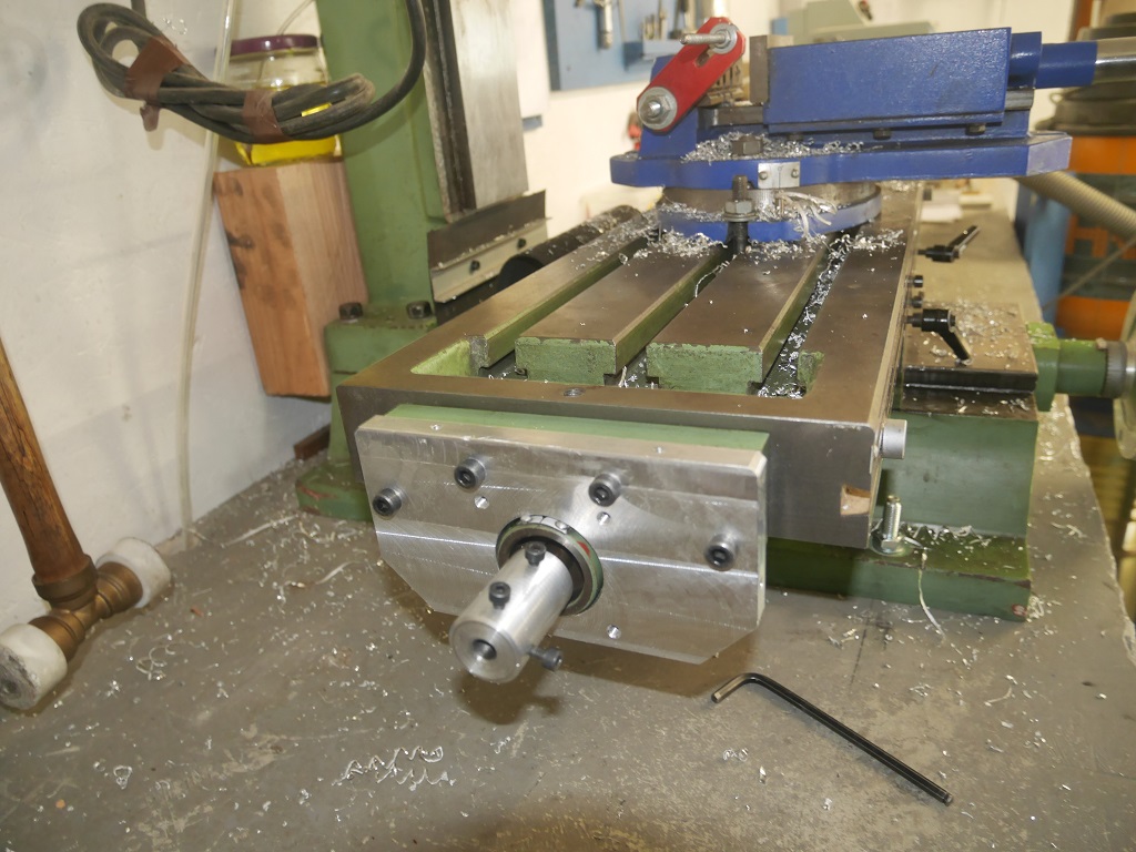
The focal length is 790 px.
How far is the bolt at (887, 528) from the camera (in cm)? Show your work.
Edges: (889, 495), (893, 554)
Physical span ~ 3.3 cm
Apparent span = sqrt((893 - 889)**2 + (554 - 495)**2) = 59 px
Depth = focal length * physical span / apparent span = 790 * 3.3 / 59 = 44.2 cm
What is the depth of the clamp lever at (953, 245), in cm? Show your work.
Edges: (920, 254), (978, 226)
Physical span ~ 4.8 cm
Apparent span = sqrt((978 - 920)**2 + (254 - 226)**2) = 64 px
Depth = focal length * physical span / apparent span = 790 * 4.8 / 64 = 59.2 cm
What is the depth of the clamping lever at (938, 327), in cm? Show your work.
Edges: (910, 314), (970, 360)
Physical span ~ 4.3 cm
Apparent span = sqrt((970 - 910)**2 + (360 - 314)**2) = 76 px
Depth = focal length * physical span / apparent span = 790 * 4.3 / 76 = 44.7 cm
